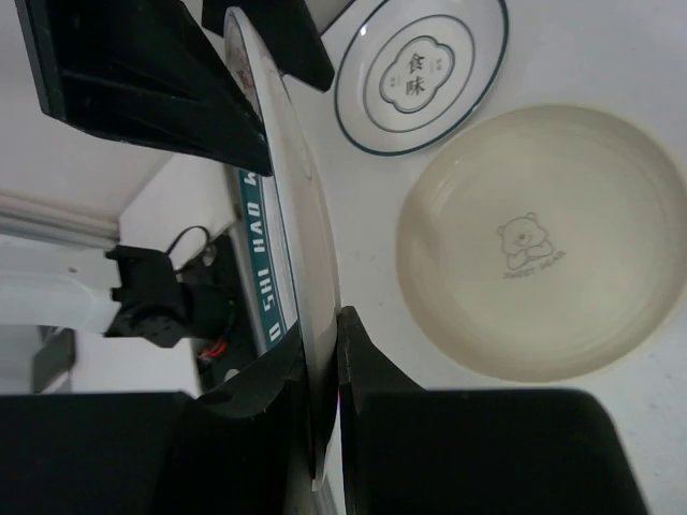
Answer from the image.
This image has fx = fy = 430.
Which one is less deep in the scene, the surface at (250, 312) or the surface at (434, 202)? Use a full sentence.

Of the surface at (250, 312) and the surface at (434, 202), the lower depth value goes to the surface at (434, 202).

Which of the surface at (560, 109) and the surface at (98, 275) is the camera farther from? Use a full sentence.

For the surface at (560, 109) versus the surface at (98, 275), the deeper object is the surface at (98, 275).

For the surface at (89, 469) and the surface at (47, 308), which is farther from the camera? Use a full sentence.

Out of the surface at (89, 469) and the surface at (47, 308), the one further from the camera is the surface at (47, 308).

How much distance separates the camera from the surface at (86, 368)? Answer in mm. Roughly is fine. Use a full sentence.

By my estimate, the surface at (86, 368) is 732 mm from the camera.

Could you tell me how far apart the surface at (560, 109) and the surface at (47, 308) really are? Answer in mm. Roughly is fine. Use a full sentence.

The actual distance between the surface at (560, 109) and the surface at (47, 308) is close to 428 mm.

